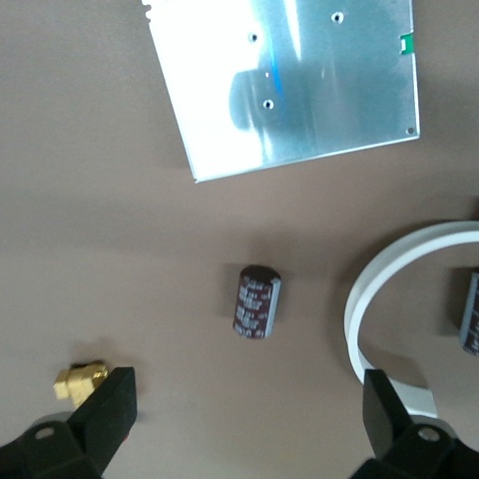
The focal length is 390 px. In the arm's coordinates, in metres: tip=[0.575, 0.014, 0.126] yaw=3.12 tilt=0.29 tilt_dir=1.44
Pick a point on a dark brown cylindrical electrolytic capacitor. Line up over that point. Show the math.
Dark brown cylindrical electrolytic capacitor: pixel (260, 281)
Spot straight below the gripper: (264, 263)
Gap right in the image ≈ -0.002 m
Gap up in the image ≈ -0.005 m
Image right, in the arm's axes = (cos(yaw), sin(yaw)) = (cos(3.12), sin(3.12)) = (-1.000, 0.022)
Image up, in the arm's axes = (-sin(yaw), cos(yaw)) = (-0.022, -1.000)
Move = gap right * image right + gap up * image up = -0.002 * (-1.000, 0.022) + (-0.005) * (-0.022, -1.000) = (0.002, 0.005) m
Target = tip + move = (0.575, 0.014) + (0.002, 0.005) = (0.577, 0.019) m
Length of the move = sqrt(0.002^2 + 0.005^2) = 0.005 m
Lined up before the move (within 0.02 m)? 0.005 < 0.02, so yes
